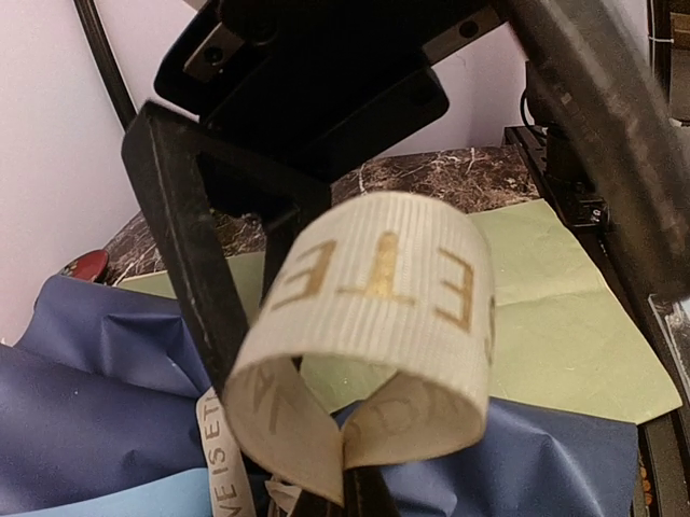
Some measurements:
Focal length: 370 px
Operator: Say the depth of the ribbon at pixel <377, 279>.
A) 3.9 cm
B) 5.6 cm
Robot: A
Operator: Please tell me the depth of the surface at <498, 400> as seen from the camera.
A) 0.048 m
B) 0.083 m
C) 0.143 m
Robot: C
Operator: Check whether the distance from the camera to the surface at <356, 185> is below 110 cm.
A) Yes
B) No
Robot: A
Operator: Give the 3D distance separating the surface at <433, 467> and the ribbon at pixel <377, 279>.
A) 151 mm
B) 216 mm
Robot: A
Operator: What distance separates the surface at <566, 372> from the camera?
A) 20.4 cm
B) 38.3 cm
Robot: A
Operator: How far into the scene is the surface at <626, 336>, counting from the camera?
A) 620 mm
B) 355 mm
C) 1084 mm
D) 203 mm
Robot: D
